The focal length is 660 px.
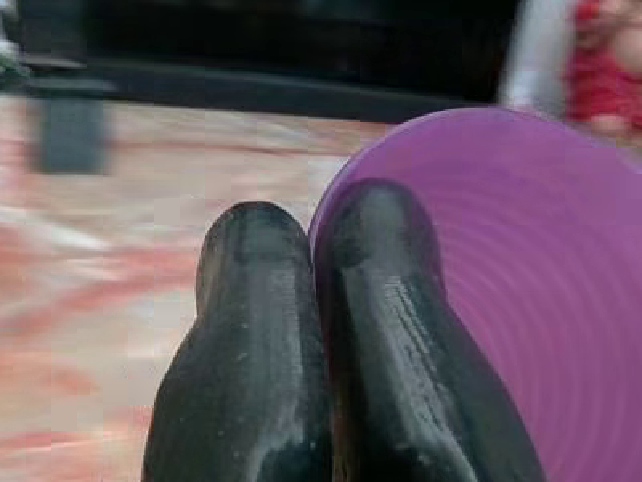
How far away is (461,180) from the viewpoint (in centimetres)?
12.9

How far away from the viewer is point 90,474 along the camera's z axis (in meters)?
0.267

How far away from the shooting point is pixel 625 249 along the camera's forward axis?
12.5 centimetres

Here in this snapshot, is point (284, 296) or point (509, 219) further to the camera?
point (509, 219)

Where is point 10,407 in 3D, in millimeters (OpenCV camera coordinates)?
(-144, 77, 294)

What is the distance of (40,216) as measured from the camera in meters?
0.471

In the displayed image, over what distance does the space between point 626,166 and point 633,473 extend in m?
0.051

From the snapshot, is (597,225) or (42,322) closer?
(597,225)

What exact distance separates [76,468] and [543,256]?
0.721ft

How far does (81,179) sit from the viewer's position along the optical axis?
54.1cm

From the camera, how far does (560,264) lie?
0.132 meters

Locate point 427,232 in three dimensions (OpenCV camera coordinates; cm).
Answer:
(1.5, -0.1, 9.6)

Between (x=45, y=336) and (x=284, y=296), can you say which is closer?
(x=284, y=296)

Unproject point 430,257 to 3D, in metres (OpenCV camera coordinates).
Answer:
(0.014, 0.002, 0.088)

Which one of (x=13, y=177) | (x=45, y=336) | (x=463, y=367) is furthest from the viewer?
(x=13, y=177)

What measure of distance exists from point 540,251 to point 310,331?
3.09 inches

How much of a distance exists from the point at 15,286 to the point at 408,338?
0.371 meters

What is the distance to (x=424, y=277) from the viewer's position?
79mm

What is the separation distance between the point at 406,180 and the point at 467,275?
28mm

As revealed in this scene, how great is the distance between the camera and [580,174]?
0.405ft

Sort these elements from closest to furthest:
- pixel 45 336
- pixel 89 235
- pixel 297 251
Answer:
pixel 297 251, pixel 45 336, pixel 89 235

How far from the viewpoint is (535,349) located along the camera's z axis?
0.136 metres

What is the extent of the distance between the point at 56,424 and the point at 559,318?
0.237m
